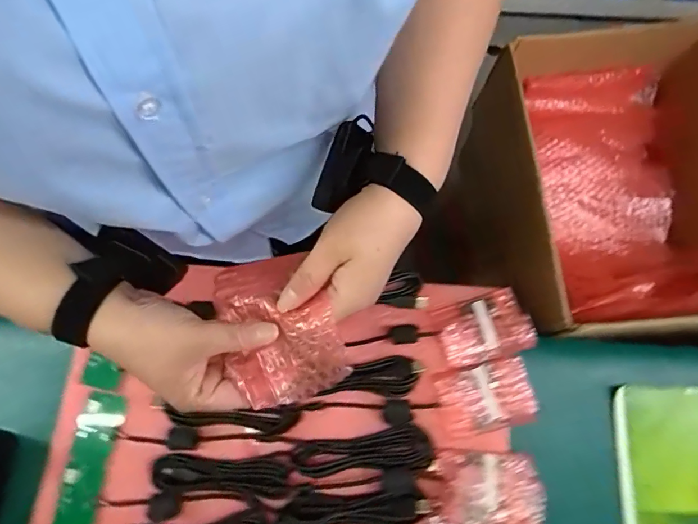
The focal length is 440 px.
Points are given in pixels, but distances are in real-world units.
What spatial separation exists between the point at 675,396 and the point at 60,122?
64.2cm

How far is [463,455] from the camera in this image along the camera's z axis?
472mm

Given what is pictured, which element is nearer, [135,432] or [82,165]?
[82,165]

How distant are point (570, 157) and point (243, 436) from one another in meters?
0.594

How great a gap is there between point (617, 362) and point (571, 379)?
2.24 inches

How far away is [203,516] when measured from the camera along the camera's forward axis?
18.28 inches

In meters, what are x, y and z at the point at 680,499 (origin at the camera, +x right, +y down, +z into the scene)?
(0.371, 0.266, 0.492)

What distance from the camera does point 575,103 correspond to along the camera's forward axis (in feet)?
2.172

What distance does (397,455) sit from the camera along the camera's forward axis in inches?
18.51

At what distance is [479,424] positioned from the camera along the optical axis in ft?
1.578

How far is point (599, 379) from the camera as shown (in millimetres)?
530

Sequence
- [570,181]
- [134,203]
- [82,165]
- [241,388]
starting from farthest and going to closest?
[570,181] > [241,388] > [134,203] > [82,165]

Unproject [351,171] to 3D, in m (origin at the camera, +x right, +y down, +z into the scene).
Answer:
(0.002, -0.068, 0.328)

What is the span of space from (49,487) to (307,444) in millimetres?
280

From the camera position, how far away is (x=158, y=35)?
6.49 inches

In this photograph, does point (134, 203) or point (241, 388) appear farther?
point (241, 388)

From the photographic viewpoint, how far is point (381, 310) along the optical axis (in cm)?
51.7

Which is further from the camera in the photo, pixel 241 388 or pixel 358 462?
pixel 358 462

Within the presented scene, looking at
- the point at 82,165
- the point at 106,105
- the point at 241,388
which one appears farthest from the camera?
the point at 241,388

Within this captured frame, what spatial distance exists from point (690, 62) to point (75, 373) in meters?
0.923

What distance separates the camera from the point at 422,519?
43.7cm

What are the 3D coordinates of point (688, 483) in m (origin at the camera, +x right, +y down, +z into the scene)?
(0.381, 0.248, 0.493)

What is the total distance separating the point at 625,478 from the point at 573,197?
380mm
